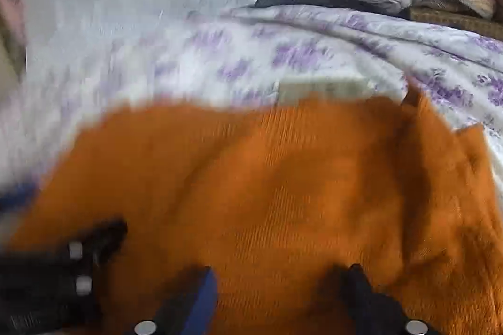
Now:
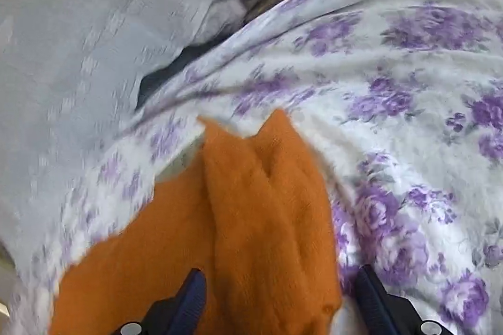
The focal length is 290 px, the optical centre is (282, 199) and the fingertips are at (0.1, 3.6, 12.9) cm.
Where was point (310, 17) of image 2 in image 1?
[498, 68]
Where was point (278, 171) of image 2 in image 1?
[480, 180]
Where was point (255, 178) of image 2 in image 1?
[468, 174]
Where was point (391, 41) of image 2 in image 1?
out of view
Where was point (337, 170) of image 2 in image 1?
out of view
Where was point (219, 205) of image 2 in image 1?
[432, 176]
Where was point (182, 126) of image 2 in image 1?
[327, 57]
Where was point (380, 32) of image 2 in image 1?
out of view
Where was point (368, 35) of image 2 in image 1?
out of view
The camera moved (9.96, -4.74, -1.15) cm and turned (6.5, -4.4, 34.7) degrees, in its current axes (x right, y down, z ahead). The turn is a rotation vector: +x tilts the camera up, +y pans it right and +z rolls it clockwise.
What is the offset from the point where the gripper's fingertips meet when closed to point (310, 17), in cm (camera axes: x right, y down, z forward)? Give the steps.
Match in image 1: (498, 68)
Lens distortion: too large to triangulate
Depth: about 22.6 cm
Right of the camera: about 2.6 cm
Down from the camera: about -16.7 cm
Offset = (right, down, depth) - fingertips = (2.6, -16.7, 22.6) - (0.1, 3.6, 12.9) = (2.5, -20.3, 9.7) cm
Is that point where the fingertips would close? no
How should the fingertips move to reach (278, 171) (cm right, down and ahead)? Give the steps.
Match in image 1: (480, 180)
Lens distortion: too large to triangulate
Depth: about 13.8 cm
Right of the camera = (x - centre x) * depth / focal length = (278 - 282) * 13.8 / 290 = -0.2 cm
Down from the camera = (y - centre y) * depth / focal length = (171 - 199) * 13.8 / 290 = -1.3 cm
Offset = (right, down, depth) - fingertips = (-0.2, -1.3, 13.8) - (0.1, 3.6, 12.9) = (-0.3, -4.9, 0.9) cm
Is that point where the fingertips would close? no
